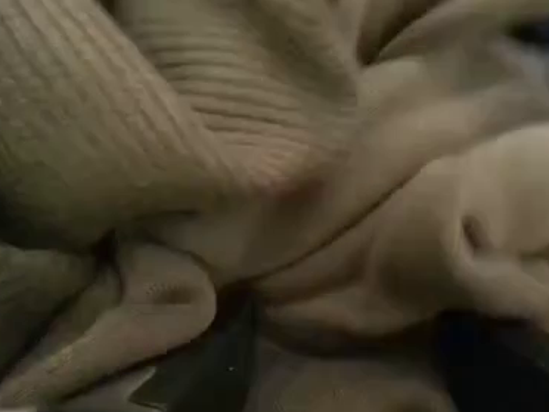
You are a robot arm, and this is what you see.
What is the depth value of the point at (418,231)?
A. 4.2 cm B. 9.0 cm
B

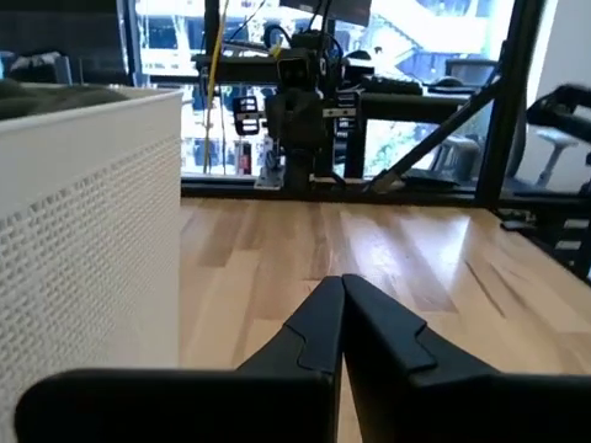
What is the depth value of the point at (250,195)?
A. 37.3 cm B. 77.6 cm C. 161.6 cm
B

